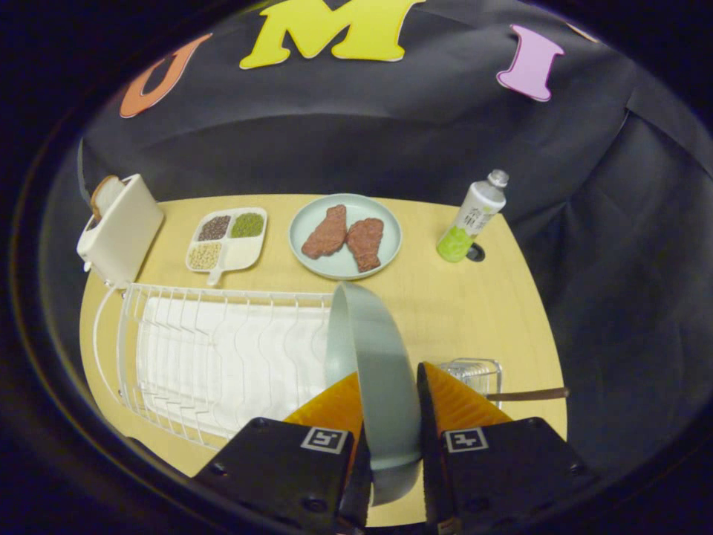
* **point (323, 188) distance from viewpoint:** 24.6 in.
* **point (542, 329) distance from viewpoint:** 14.8 in.
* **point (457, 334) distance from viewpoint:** 14.5 in.
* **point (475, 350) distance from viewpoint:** 13.8 in.
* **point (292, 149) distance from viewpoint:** 19.7 in.
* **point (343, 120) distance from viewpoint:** 17.3 in.
